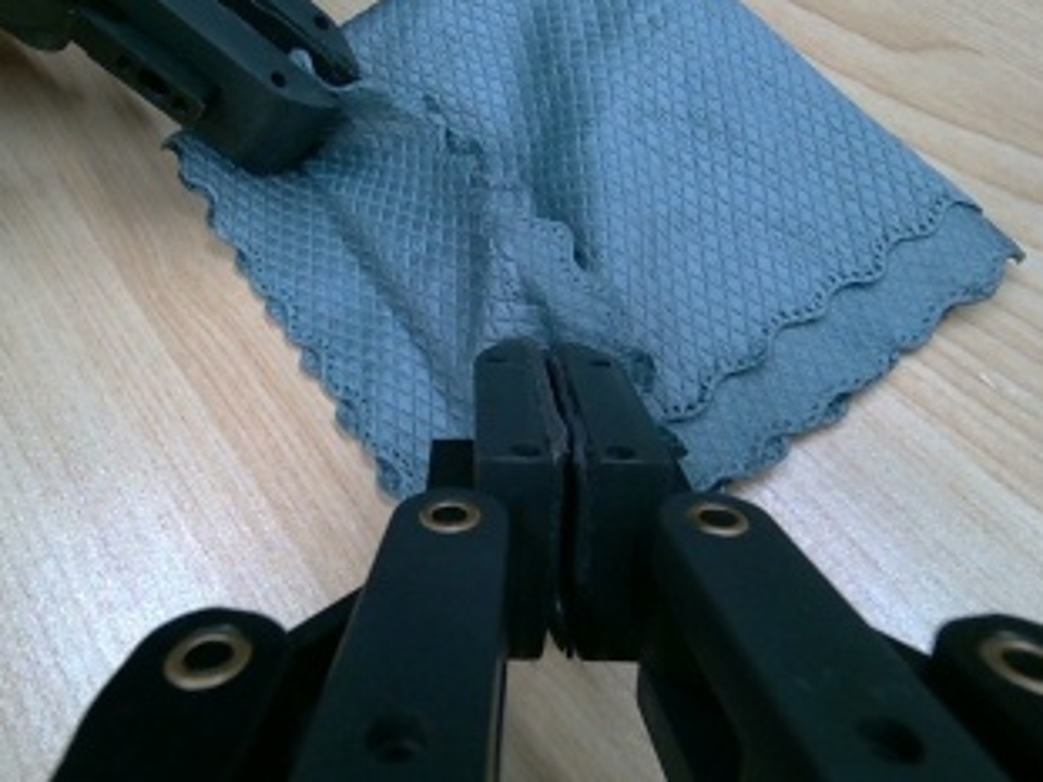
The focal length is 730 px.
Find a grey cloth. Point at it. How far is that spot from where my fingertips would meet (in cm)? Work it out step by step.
Where the fingertips would meet: at (539, 421), depth: about 11.2 cm
Grey cloth: at (598, 179), depth: about 12.5 cm
Forward = object depth - fingertip depth = 12.5 - 11.2 = 1.3 cm
Right of the fingertips: about 1.1 cm
Down from the fingertips: about -4.1 cm
Straight-line distance = sqrt(forward^2 + right^2 + down^2) = sqrt(1.3^2 + 1.1^2 + (-4.1)^2) = 4.4 cm
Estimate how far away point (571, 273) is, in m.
0.113
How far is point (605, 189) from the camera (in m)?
0.123
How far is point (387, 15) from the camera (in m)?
0.160
